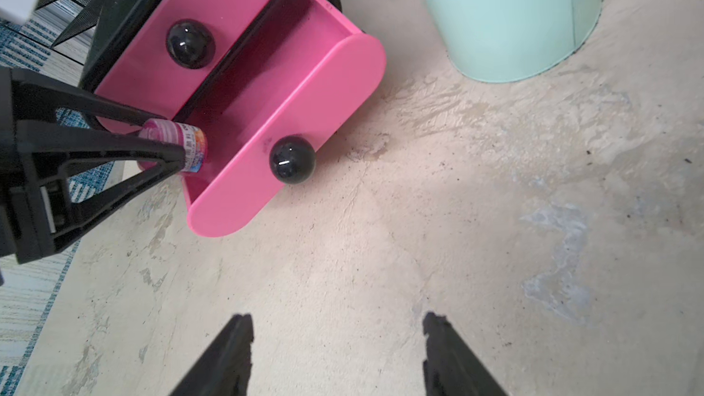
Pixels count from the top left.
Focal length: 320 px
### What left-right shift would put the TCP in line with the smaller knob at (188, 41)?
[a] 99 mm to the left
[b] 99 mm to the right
a

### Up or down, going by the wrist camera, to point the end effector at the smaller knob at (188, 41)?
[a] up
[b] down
a

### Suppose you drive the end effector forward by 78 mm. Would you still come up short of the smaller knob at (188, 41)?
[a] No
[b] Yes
b

